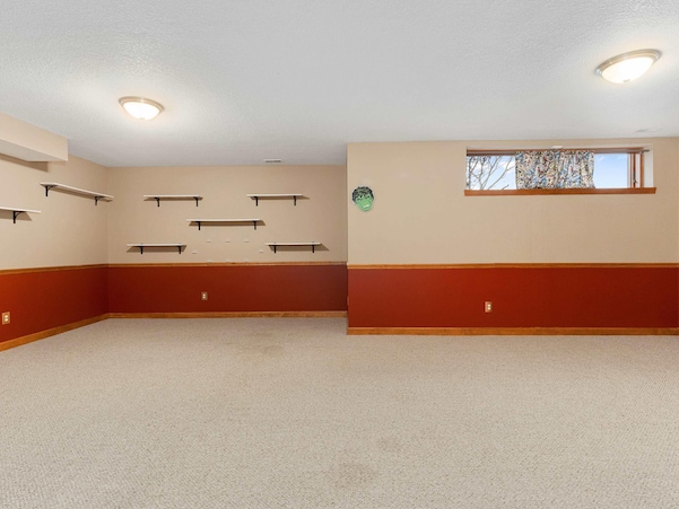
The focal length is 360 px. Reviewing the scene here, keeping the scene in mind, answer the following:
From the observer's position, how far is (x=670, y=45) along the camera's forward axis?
8.30 feet

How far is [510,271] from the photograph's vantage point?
4.88 m

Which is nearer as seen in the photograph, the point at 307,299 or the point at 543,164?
the point at 543,164

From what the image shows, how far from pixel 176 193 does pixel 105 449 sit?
15.8 feet

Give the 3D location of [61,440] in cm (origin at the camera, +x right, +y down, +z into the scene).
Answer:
(-167, 112, 215)

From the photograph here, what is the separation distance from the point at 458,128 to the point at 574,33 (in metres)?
1.94

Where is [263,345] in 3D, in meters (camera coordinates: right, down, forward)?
(-0.91, 1.10, 4.32)

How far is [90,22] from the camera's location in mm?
2138

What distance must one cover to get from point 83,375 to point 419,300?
12.6ft

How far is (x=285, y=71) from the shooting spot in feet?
9.31

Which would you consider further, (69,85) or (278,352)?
(278,352)

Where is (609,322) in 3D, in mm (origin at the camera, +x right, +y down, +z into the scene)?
(3579, 896, 4847)

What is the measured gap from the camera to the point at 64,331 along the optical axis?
509 centimetres

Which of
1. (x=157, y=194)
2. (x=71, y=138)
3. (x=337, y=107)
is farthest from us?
(x=157, y=194)

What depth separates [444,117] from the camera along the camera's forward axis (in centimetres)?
395

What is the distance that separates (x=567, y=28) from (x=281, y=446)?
3158 millimetres

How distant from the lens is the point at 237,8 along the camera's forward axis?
81.3 inches

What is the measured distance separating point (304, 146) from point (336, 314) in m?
2.82

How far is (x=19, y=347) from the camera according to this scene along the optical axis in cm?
430

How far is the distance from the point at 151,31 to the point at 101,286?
5010mm

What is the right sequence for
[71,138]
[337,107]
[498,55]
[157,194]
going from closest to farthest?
[498,55]
[337,107]
[71,138]
[157,194]

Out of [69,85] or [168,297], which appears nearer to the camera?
[69,85]

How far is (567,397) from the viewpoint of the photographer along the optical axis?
282 centimetres
